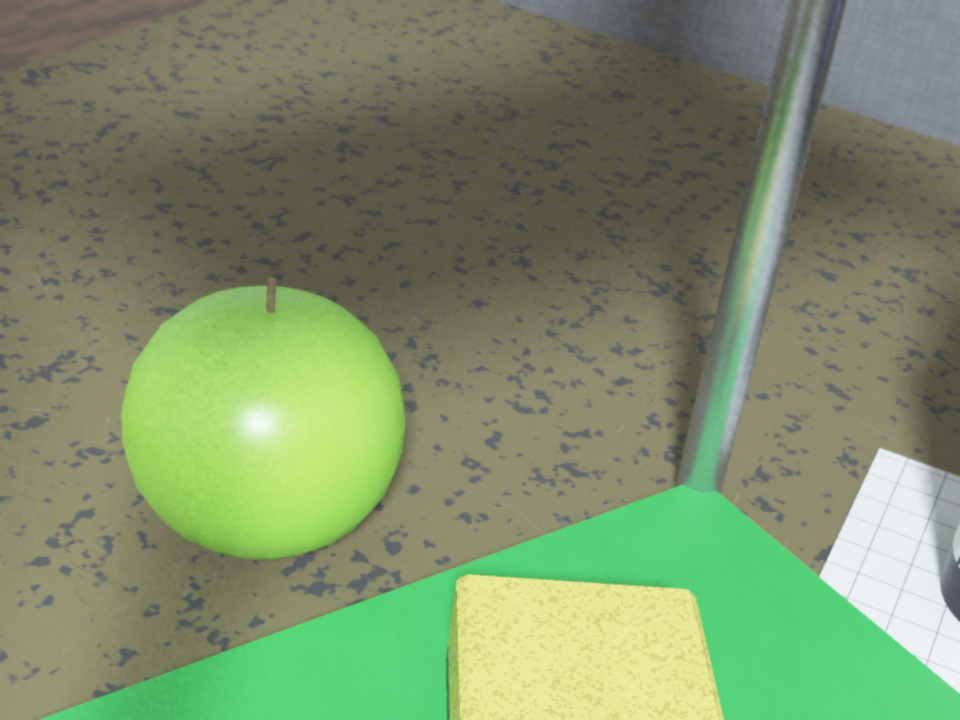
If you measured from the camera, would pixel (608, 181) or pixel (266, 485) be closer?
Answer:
Pixel (266, 485).
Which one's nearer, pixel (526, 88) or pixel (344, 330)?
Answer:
Pixel (344, 330).
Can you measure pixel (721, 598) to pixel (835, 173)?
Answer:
35.2 centimetres.
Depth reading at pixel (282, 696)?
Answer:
38.7 centimetres.
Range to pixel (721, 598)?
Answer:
44.0 centimetres.
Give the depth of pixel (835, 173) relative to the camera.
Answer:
73.4 centimetres.
